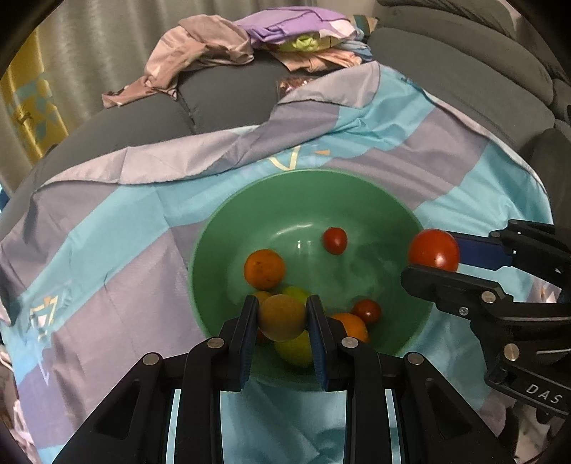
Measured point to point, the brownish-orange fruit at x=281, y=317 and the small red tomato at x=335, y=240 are 0.15m apart.
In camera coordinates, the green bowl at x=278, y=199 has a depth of 0.24m.
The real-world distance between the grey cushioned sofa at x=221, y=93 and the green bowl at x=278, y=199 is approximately 0.36m.
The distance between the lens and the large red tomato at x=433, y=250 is 0.09m.
